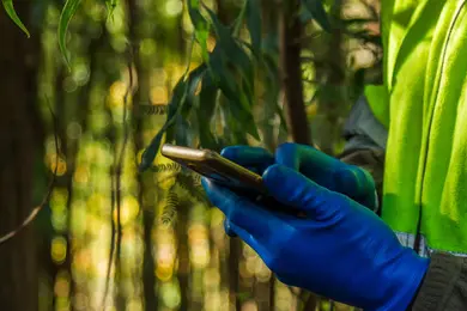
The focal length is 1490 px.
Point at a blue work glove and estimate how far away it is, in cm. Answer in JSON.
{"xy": [327, 247], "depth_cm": 118.0}
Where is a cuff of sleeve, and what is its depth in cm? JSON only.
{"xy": [431, 299], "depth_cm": 115.6}
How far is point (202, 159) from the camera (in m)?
1.138
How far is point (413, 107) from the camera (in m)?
1.402
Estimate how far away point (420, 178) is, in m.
1.362
